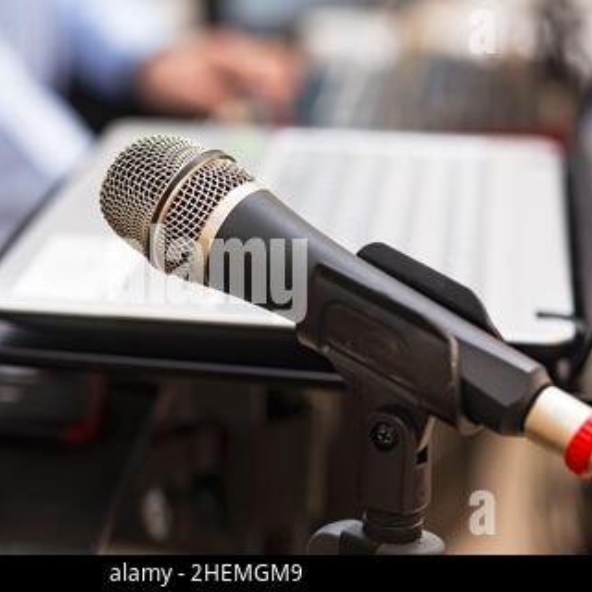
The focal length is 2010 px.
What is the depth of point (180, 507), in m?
1.031
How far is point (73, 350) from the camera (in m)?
0.969
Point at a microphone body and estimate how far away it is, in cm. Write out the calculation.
Pixel: (376, 324)
Endpoints: (213, 217), (524, 413)
Apparent size = √((524 − 213)² + (413 − 217)²) = 368 px
Physical size ≈ 13.6 cm
Distance = focal length × physical size ÷ apparent size = 2010 × 13.6 ÷ 368 = 74.3 cm
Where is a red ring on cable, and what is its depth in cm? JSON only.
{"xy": [587, 439], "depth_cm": 70.4}
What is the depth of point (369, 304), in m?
0.741
